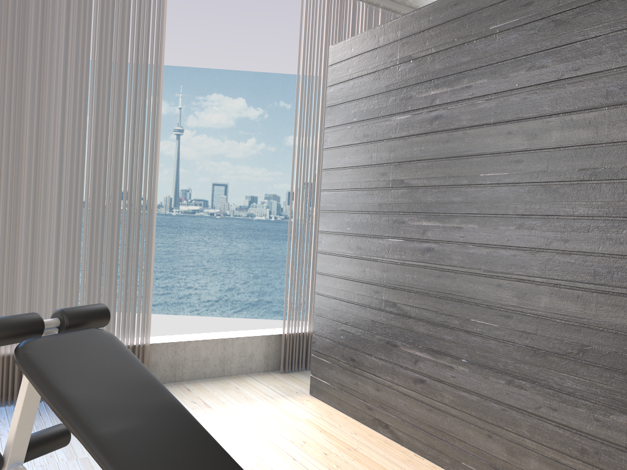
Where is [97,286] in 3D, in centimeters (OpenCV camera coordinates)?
(-123, 29, 309)

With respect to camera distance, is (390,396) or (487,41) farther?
(390,396)

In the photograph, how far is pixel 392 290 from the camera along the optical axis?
2.75 m

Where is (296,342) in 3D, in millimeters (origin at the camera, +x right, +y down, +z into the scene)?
(-119, 759, 3838)

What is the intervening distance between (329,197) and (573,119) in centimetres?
155

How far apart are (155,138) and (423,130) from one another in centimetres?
160

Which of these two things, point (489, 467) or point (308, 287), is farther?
point (308, 287)

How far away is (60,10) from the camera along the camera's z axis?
294cm

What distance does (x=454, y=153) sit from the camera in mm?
2432

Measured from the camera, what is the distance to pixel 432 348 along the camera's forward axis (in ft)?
8.21

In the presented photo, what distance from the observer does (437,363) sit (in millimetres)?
2474

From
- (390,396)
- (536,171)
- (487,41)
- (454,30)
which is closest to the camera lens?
(536,171)

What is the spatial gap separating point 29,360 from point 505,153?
184 cm

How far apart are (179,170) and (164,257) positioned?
526cm

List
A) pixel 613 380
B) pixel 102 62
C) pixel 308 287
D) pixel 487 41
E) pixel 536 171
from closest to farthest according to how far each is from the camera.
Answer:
pixel 613 380 → pixel 536 171 → pixel 487 41 → pixel 102 62 → pixel 308 287

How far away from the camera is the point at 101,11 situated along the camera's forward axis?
119 inches

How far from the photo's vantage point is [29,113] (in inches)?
113

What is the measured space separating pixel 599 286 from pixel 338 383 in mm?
1648

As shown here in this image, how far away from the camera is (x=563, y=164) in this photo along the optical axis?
1.99 metres

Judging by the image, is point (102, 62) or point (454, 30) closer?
point (454, 30)

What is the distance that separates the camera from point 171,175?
32.1 metres

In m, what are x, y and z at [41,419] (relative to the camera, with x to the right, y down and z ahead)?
(-1.36, 0.93, 2.72)

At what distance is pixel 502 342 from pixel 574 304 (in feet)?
1.16
